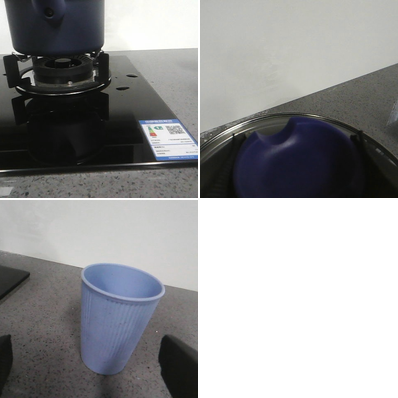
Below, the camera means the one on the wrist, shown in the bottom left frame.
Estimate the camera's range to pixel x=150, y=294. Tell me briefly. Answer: From the lens, pixel x=150, y=294 is about 20 cm away.
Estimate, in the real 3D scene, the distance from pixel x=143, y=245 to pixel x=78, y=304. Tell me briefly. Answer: Pixel x=143, y=245 and pixel x=78, y=304 sit about 21 cm from each other.
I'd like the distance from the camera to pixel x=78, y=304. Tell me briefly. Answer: The camera is separated from pixel x=78, y=304 by 34 cm.
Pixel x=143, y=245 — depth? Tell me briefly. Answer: In camera coordinates, pixel x=143, y=245 has a depth of 45 cm.
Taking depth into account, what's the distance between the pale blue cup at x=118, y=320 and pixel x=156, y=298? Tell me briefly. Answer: The pale blue cup at x=118, y=320 and pixel x=156, y=298 are 4 cm apart.
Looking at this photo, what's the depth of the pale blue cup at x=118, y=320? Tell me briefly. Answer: From the lens, the pale blue cup at x=118, y=320 is about 17 cm away.
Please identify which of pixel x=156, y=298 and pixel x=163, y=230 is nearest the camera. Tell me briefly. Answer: Of pixel x=156, y=298 and pixel x=163, y=230, nearest the camera position is pixel x=156, y=298.
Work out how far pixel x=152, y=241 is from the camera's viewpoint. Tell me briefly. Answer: Pixel x=152, y=241 has a depth from the camera of 44 cm.
